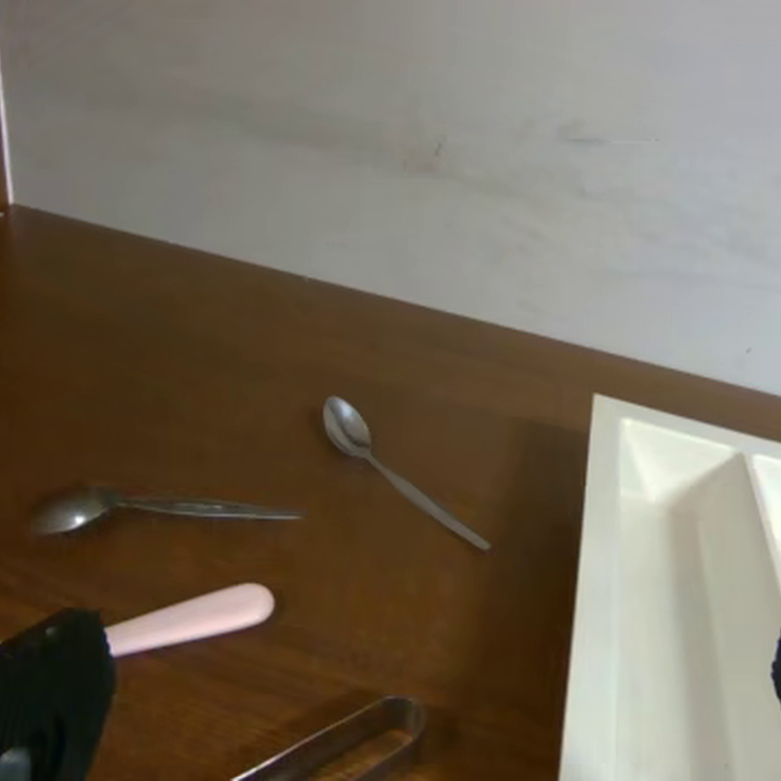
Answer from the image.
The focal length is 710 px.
- The slim silver utensil at [343, 421]: how far in front of the fingers, along the direction the hand points in millimetres?
- 318 mm
- Compute the lateral displacement of the slim silver utensil at [343, 421] from the center of the fingertips. Measure in millimetres.
- left by 66 mm
